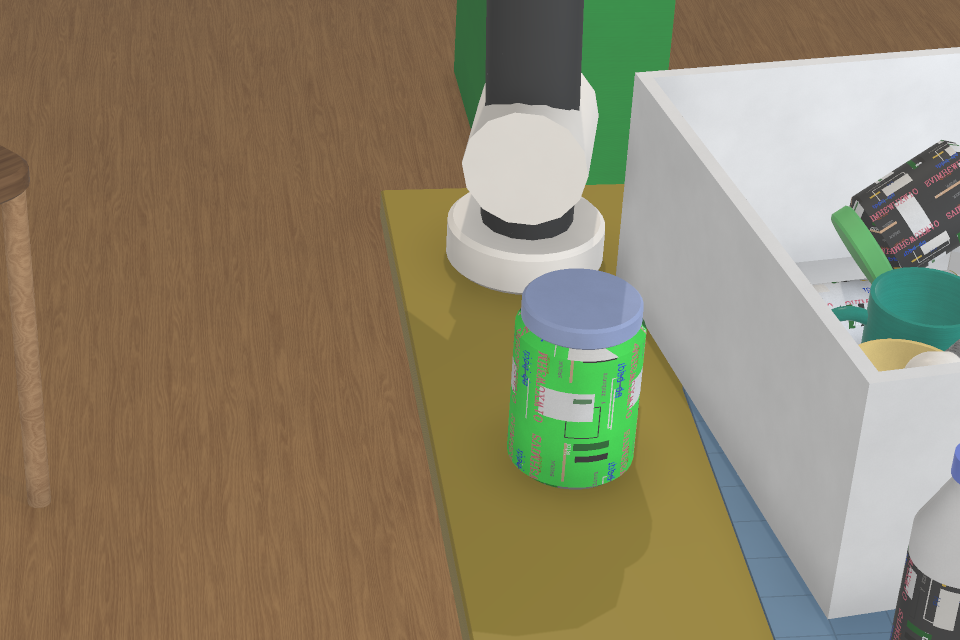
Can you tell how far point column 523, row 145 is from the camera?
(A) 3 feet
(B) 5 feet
B
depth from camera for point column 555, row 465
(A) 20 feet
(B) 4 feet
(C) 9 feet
B
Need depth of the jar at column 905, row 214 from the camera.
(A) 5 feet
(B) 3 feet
A
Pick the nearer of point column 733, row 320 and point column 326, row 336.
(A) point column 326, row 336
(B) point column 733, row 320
B
